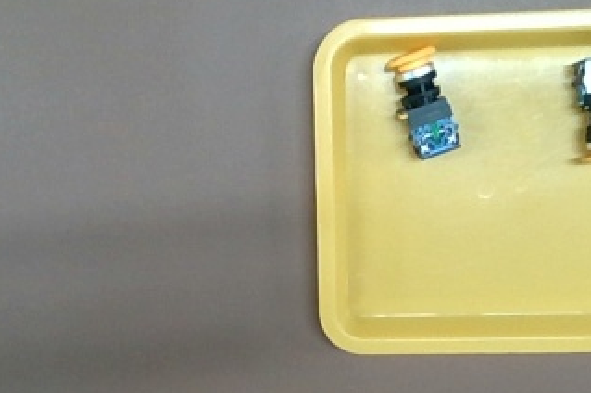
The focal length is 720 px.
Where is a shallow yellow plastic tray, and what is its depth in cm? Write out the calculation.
Location: (501, 243)
Opposite edges: (540, 14), (548, 351)
Span in the image = √((548 − 540)² + (351 − 14)²) = 337 px
Real span ≈ 26.3 cm
Depth = focal length × real span / span in the image = 720 × 26.3 / 337 = 56.2 cm
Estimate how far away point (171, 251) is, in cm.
61.6
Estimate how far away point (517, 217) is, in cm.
58.7
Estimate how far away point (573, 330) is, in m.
0.592
